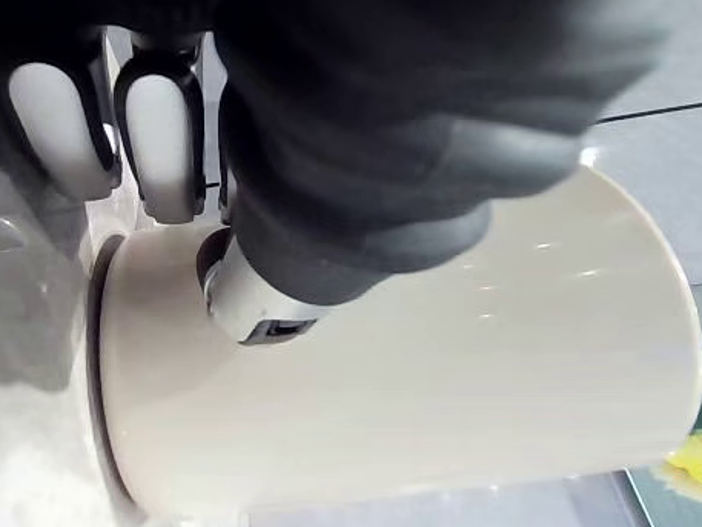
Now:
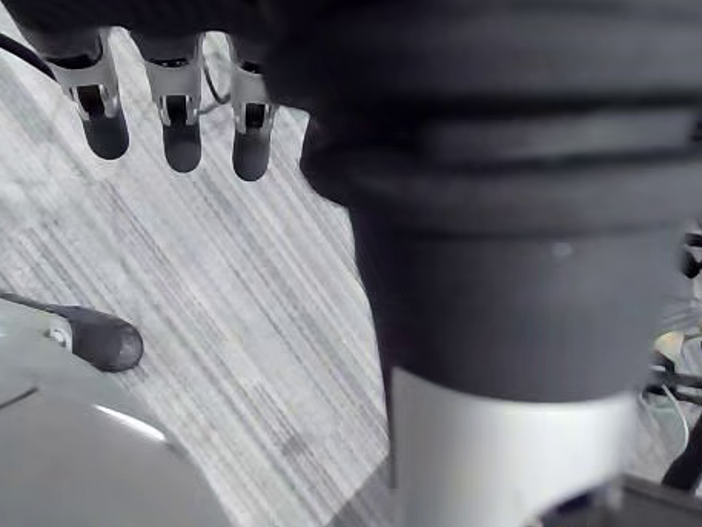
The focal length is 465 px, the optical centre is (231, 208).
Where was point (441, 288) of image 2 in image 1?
on the gripper
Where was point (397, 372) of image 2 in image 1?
on the gripper
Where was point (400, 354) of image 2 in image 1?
on the gripper
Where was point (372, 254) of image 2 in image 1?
on the gripper
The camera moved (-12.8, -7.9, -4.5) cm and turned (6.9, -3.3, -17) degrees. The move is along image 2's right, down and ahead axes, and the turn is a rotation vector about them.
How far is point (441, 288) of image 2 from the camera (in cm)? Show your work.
Same point in image 1: it moves with the camera, so can't triangulate
Estimated depth ≈ 6.3 cm
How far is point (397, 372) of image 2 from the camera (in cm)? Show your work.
Same point in image 1: it moves with the camera, so can't triangulate
Estimated depth ≈ 7.6 cm
